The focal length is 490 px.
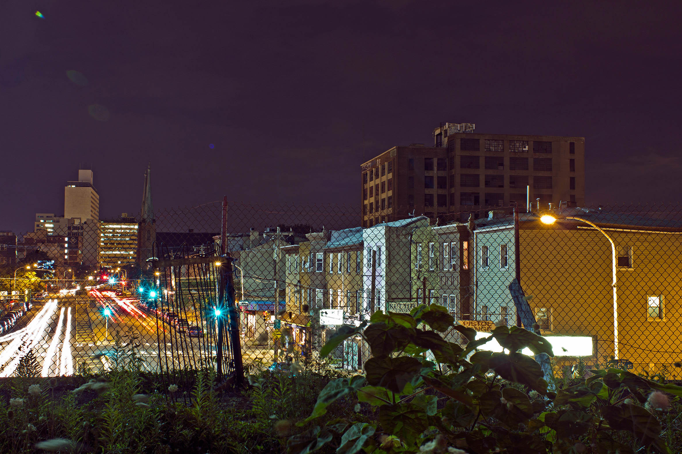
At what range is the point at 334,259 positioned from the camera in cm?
3744

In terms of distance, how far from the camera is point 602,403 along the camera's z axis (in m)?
2.02

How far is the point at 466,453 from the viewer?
4.82 ft

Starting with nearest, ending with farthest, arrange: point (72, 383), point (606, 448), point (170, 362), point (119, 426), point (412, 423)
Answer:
point (412, 423) → point (606, 448) → point (119, 426) → point (72, 383) → point (170, 362)

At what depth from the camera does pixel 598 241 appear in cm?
2366

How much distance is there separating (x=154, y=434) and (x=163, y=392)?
211 centimetres

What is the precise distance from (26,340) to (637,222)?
27.6 m

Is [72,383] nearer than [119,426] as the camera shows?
No

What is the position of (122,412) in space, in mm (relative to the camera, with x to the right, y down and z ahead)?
(-1426, 1211, 3209)

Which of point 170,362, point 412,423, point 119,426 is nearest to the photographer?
point 412,423

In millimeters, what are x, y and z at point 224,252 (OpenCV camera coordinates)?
(-1768, 389, 7497)

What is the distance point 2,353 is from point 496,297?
29.9m

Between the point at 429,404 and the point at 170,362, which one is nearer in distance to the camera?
the point at 429,404

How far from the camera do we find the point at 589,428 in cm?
204

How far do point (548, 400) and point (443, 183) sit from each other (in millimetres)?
70255

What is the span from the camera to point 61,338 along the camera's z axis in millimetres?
48058

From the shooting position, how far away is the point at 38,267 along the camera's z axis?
241 feet

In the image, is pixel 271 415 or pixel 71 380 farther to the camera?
pixel 71 380

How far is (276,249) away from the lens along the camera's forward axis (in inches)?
1524

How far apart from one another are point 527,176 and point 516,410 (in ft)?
244

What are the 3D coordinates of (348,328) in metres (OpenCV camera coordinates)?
(0.02, 0.33, 1.62)

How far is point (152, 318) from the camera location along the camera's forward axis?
277 inches

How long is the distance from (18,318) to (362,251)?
54.1 meters
